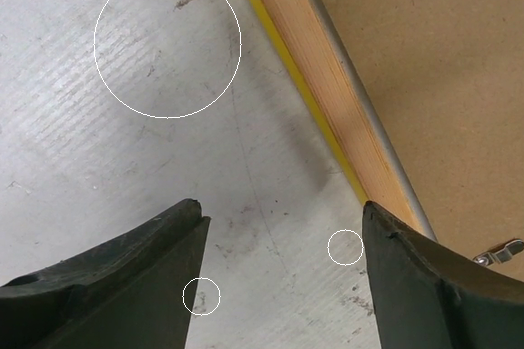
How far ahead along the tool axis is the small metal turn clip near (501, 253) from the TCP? 1.4 cm from the fingertips.
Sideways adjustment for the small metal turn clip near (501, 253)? About 11.4 cm to the right, I think.
